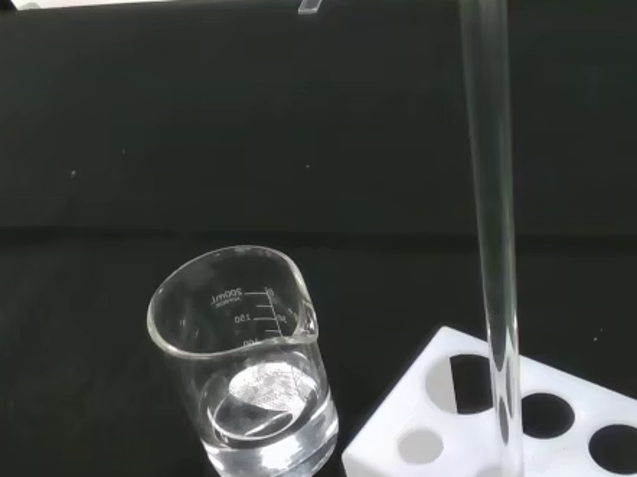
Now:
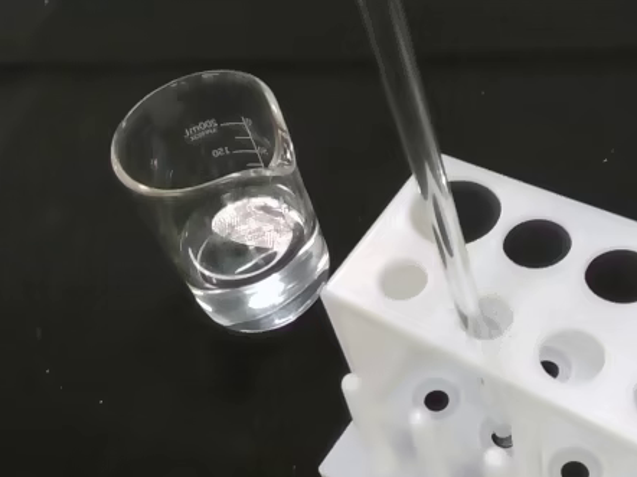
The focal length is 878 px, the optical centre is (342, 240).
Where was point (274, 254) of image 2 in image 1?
[288, 417]
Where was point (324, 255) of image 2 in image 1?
[334, 421]
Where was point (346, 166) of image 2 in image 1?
[354, 334]
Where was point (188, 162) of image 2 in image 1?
[214, 326]
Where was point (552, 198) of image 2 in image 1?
[555, 373]
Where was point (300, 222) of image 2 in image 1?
[313, 388]
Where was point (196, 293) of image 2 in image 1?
[211, 451]
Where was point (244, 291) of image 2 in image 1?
[257, 452]
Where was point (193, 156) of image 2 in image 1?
[219, 321]
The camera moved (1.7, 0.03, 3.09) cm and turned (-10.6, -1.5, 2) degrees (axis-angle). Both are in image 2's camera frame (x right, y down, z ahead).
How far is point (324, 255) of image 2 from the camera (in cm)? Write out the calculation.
Same point in image 1: (334, 421)
Lens distortion: small
Corrected for the turn = (334, 421) rotated by (10.6, 1.5, -2) degrees = (360, 256)
Parallax in x = 360 − 324 = 36 px
Pixels from centre = 360 − 342 = 18 px
Depth = (focal length × move right − pixels from centre × move ahead) / parallax = (878 × 1.7 − 18 × 3.09) / 36 = (1492.6 − 55.62) / 36 = 1436.98 / 36 = 39.9 cm
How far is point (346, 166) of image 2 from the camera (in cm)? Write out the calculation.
Same point in image 1: (354, 334)
Lens distortion: small
Corrected for the turn = (354, 334) rotated by (10.6, 1.5, -2) degrees = (377, 170)
Parallax in x = 377 − 346 = 31 px
Pixels from centre = 377 − 342 = 35 px
Depth = (focal length × move right − pixels from centre × move ahead) / parallax = (878 × 1.7 − 35 × 3.09) / 31 = (1492.6 − 108.15) / 31 = 1384.45 / 31 = 44.7 cm
